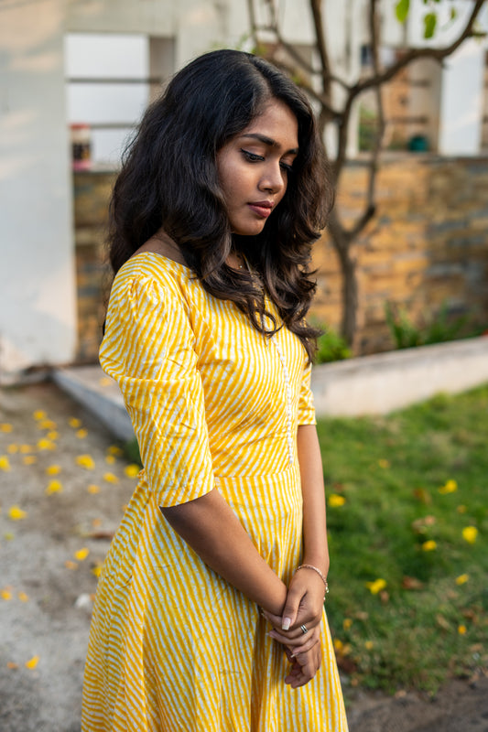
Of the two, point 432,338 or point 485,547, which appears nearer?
point 485,547

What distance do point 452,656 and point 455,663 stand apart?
3 centimetres

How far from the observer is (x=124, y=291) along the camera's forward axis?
131 cm

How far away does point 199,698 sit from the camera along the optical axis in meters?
1.41

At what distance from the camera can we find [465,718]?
259 centimetres

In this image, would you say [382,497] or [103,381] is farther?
[103,381]

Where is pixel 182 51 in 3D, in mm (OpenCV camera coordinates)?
(-452, -2319, 5668)

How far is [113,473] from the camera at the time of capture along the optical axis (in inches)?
170

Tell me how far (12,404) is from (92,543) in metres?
1.93

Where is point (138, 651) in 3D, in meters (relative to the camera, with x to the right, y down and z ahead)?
(-0.20, 0.54, 1.44)

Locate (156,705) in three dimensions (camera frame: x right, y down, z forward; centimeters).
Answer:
(-17, 65, 148)

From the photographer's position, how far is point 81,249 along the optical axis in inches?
220

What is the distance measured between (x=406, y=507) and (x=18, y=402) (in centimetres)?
279

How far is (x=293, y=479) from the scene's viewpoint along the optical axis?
5.23 feet

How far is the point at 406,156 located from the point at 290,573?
587 cm

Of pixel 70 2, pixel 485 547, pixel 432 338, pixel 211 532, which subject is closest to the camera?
pixel 211 532

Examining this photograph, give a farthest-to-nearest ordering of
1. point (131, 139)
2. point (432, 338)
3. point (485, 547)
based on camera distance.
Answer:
1. point (432, 338)
2. point (485, 547)
3. point (131, 139)

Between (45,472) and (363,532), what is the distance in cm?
182

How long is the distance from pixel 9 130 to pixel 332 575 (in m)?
3.67

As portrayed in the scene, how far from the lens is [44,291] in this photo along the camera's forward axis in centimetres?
546

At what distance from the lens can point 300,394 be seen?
1.73 meters

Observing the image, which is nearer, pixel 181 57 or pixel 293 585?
pixel 293 585

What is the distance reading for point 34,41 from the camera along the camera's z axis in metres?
5.09
